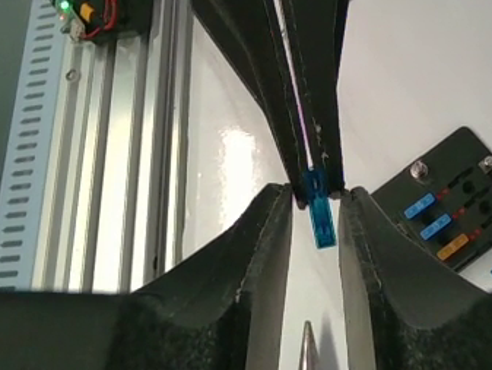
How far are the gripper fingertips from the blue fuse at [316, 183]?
5 mm
